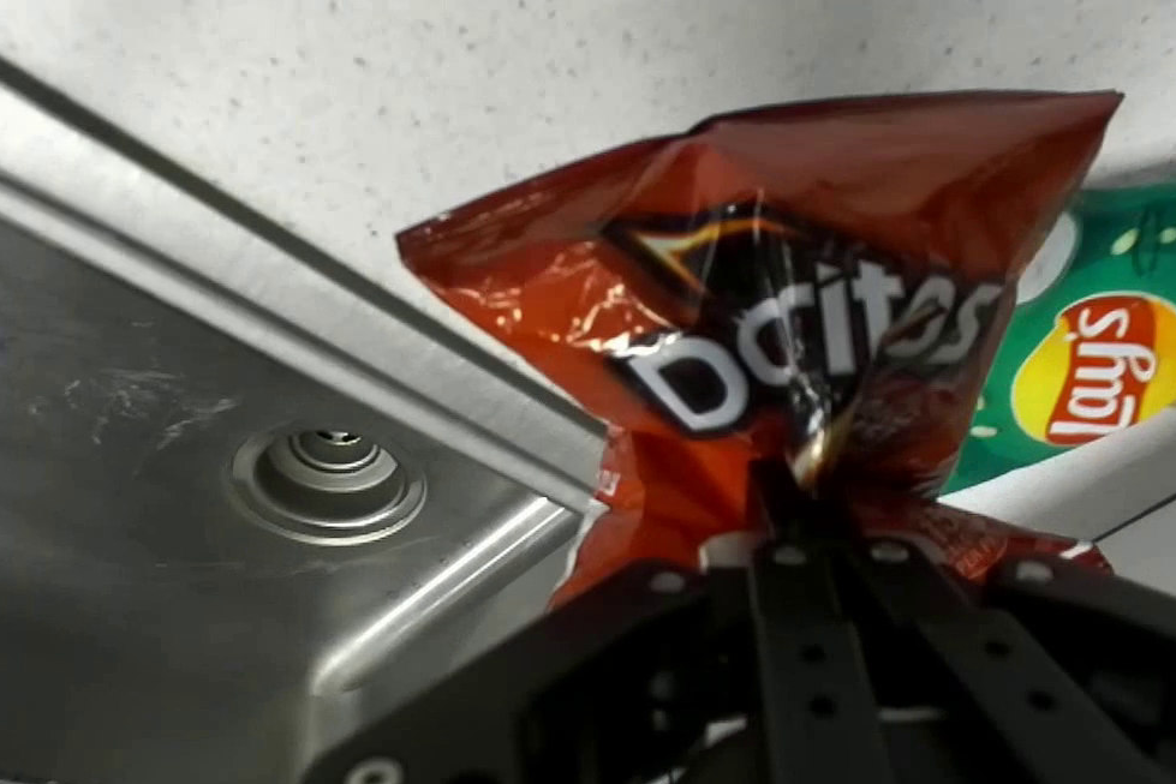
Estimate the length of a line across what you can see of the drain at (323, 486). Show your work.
Physical size ≈ 11.5 cm
Edge pixels: (231, 486), (424, 486)
Apparent size = 424 − 231 = 193 px
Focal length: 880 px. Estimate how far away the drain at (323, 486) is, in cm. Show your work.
Distance from the camera = focal length × physical size / apparent size = 880 × 11.5 / 193 = 52.4 cm
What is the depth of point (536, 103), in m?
0.252
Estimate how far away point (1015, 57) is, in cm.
26.4
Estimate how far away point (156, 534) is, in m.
0.546
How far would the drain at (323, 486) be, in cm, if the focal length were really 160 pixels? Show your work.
Distance from the camera = focal length × physical size / apparent size = 160 × 11.5 / 193 = 9.5 cm
